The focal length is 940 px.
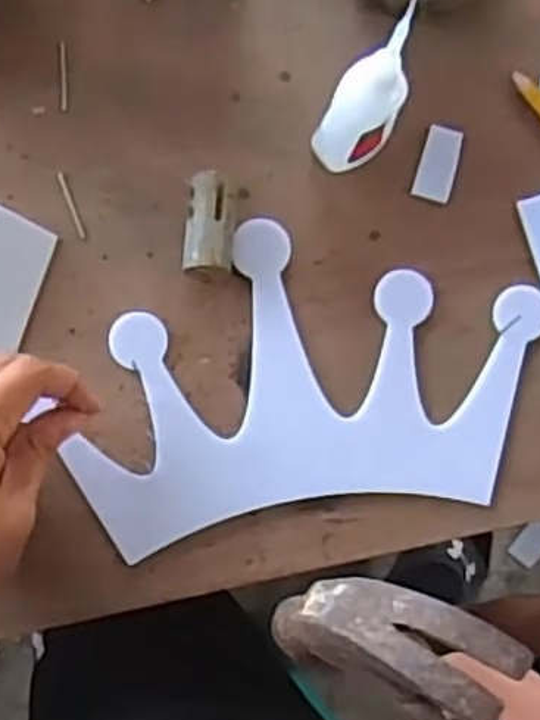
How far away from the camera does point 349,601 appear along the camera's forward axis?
1.132ft

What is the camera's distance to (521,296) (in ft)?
1.745

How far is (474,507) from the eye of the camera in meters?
0.507

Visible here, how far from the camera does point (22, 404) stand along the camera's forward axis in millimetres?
415

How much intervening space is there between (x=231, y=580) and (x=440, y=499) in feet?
0.390

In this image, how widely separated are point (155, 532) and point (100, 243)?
0.157 meters

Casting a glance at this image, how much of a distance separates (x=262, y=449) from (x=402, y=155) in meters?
0.176

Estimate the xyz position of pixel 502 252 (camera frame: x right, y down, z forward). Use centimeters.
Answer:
(12.2, -5.4, 53.9)

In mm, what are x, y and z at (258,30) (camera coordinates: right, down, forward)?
(-9, -174, 544)

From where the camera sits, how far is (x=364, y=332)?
1.698 ft

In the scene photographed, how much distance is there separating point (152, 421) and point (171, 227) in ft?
0.344

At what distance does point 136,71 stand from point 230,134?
0.202ft

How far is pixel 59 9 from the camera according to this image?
20.98 inches

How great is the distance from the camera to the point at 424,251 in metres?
0.532

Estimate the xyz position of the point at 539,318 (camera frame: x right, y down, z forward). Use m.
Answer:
(0.141, -0.018, 0.530)

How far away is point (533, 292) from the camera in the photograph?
0.534 metres

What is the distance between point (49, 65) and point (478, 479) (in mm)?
319

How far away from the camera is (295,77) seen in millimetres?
542
